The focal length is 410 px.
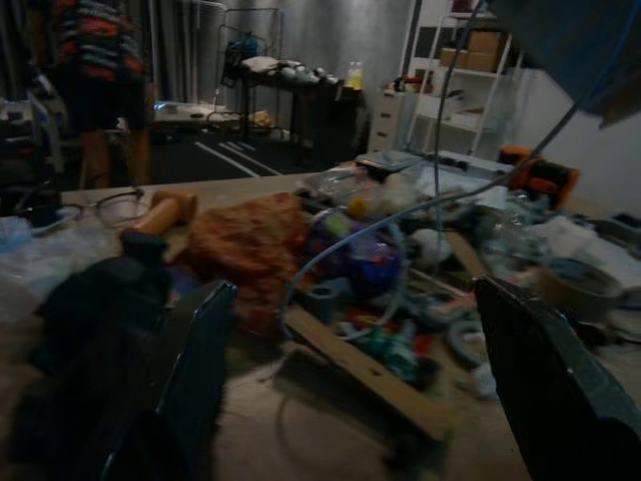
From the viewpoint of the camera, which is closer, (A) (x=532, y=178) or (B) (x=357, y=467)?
(B) (x=357, y=467)

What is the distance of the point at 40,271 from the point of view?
323 millimetres

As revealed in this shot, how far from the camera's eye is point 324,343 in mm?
307

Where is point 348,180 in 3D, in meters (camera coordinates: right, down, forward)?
(0.035, -0.091, 0.704)

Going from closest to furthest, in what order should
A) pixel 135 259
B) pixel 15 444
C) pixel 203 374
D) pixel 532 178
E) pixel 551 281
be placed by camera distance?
pixel 203 374, pixel 15 444, pixel 135 259, pixel 551 281, pixel 532 178

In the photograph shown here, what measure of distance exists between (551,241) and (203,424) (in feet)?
1.985

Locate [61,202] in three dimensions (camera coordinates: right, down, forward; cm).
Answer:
(-31.2, -3.5, 47.3)

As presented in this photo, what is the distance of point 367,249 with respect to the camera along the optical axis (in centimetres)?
39.6

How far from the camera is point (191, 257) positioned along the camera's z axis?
33.2cm

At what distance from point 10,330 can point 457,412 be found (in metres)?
0.334

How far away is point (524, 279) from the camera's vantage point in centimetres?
46.0

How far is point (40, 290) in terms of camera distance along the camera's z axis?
31.3 cm

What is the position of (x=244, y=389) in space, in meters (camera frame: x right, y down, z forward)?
(-0.058, 0.109, 0.283)

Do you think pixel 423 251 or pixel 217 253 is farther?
pixel 423 251

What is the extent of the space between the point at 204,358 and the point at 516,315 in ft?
0.216

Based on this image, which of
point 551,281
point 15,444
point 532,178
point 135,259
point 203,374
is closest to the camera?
point 203,374

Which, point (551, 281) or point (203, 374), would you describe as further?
point (551, 281)

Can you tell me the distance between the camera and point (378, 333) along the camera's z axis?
32.8 centimetres

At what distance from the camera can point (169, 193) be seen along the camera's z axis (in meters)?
0.509

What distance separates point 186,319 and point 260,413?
21.1 centimetres

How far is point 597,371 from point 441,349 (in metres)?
0.295

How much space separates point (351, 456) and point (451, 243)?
30.2 centimetres

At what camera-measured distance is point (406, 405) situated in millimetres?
267
